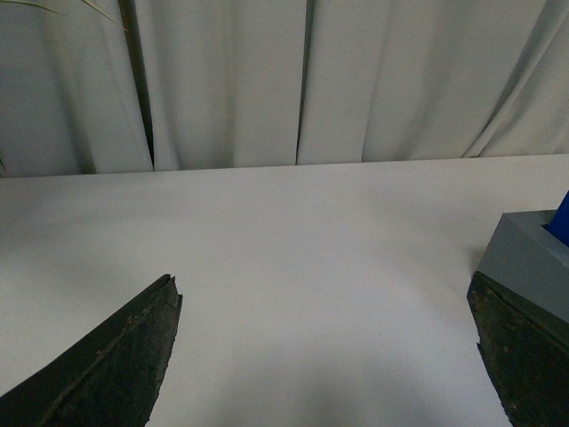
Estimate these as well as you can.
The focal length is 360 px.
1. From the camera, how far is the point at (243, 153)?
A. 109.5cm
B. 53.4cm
B.
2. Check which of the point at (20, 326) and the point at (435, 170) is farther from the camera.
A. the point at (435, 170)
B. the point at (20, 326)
A.
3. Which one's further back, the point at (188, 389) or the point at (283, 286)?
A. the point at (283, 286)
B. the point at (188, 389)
A.
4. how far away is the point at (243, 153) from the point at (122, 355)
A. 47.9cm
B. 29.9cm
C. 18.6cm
A.
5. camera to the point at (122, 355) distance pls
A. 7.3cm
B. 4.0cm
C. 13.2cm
A.
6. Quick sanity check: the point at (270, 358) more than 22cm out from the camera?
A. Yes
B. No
A.
